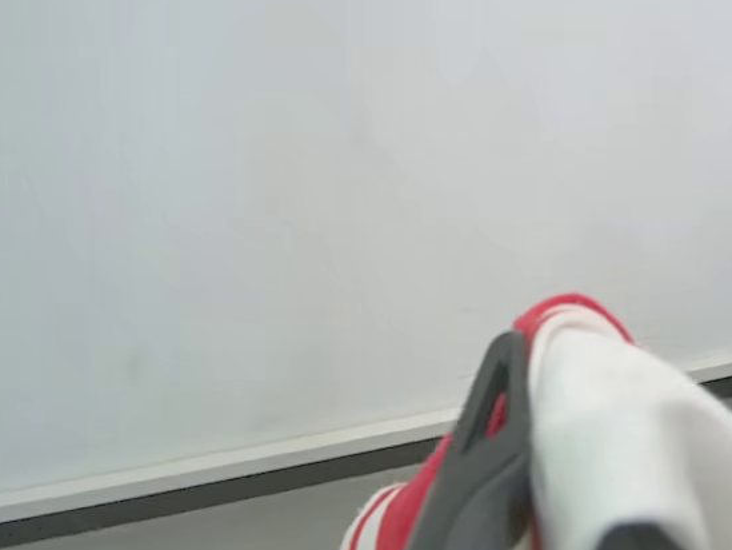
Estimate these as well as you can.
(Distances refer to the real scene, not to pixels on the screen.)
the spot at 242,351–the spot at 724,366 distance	50.7 centimetres.
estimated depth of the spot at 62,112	45.8 centimetres.
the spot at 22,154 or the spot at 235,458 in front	The spot at 22,154.
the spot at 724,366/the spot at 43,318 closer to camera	The spot at 43,318.
